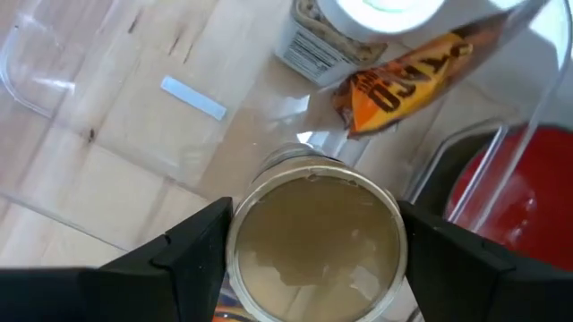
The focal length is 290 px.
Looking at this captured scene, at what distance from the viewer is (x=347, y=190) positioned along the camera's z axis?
9.3 centimetres

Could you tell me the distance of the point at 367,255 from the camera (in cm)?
9.6

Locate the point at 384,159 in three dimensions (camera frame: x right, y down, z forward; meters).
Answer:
(0.073, -0.002, 0.217)

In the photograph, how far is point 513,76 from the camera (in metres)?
0.184

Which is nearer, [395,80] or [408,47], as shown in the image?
[395,80]

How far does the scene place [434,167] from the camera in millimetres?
220

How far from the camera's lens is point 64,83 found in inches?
7.13

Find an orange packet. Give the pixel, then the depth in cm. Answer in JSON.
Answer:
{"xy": [393, 85], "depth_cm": 13.1}

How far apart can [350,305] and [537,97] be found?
0.179 metres

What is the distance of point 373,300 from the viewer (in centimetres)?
9.6

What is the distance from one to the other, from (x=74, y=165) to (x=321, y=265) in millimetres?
177

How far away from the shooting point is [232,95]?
0.197m

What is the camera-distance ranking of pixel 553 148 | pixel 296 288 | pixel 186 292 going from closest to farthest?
1. pixel 186 292
2. pixel 296 288
3. pixel 553 148

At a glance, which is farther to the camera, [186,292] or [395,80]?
[395,80]

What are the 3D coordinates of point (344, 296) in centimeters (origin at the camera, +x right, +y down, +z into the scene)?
(1.9, 4.5, 9.7)

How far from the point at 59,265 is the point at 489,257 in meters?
0.240

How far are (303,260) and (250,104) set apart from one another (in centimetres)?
13.0

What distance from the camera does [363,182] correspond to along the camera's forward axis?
0.305 ft
